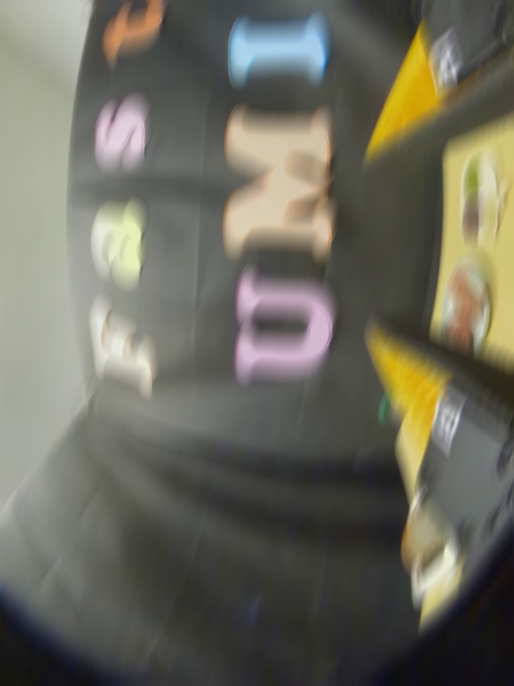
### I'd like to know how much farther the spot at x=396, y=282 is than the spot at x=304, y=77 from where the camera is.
218 mm

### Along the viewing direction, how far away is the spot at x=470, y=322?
476 mm

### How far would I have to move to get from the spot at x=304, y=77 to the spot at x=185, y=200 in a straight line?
460 mm

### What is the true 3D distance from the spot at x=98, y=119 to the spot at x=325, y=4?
817 mm

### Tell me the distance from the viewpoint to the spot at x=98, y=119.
597 mm

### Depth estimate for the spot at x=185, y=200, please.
678 mm

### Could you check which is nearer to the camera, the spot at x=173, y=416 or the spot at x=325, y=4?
The spot at x=325, y=4

